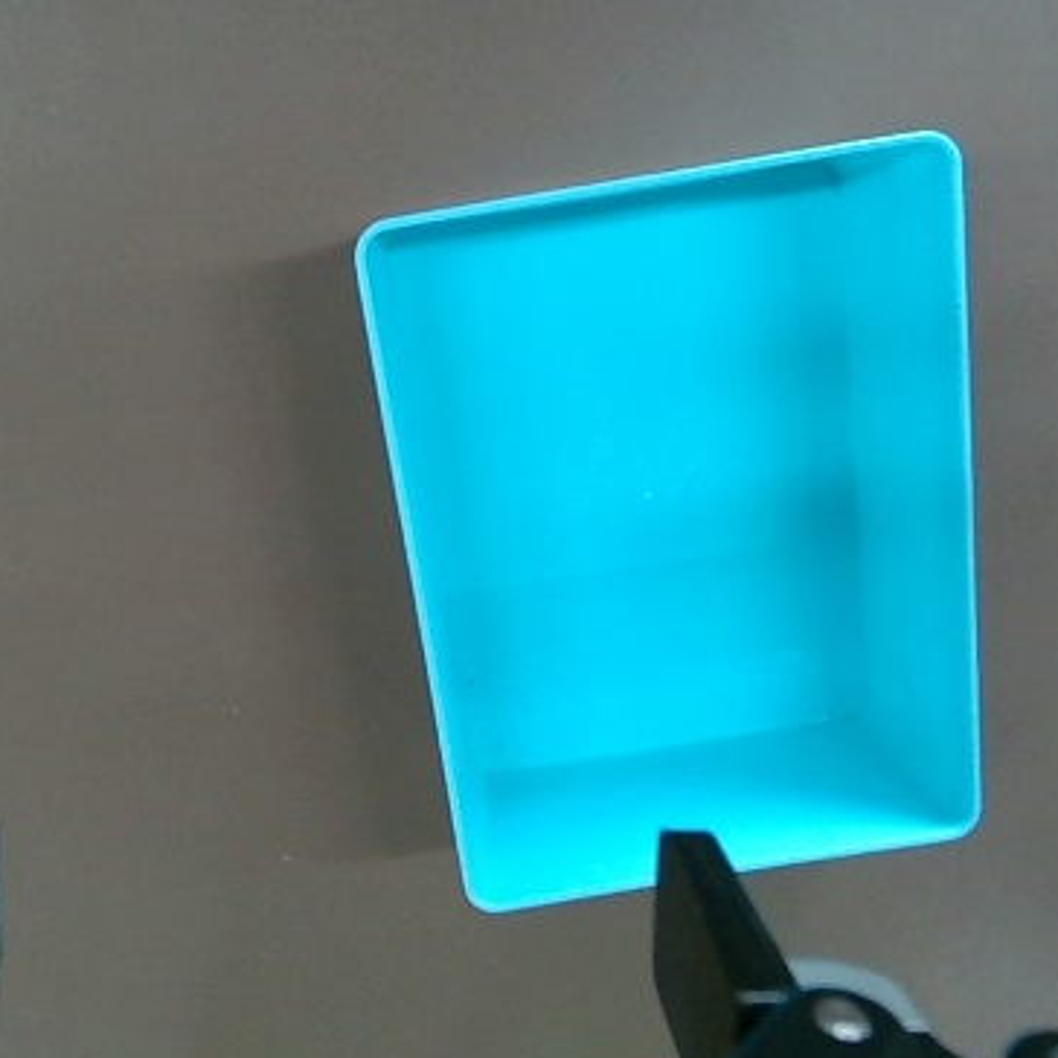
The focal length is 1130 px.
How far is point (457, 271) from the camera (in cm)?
54.5
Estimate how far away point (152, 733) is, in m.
0.602
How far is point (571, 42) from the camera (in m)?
0.519
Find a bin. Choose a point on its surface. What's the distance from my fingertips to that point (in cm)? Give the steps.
Where the fingertips would meet: pixel (336, 855), depth ≈ 16.4 cm
Bin: pixel (928, 472), depth ≈ 48.9 cm
Ahead = object depth - fingertip depth = 48.9 - 16.4 = 32.5 cm
Right of the fingertips ≈ 23.7 cm
Down from the fingertips ≈ -4.8 cm
Total distance = √(ahead² + right² + down²) = √(32.5² + 23.7² + (-4.8)²) = 40.5 cm
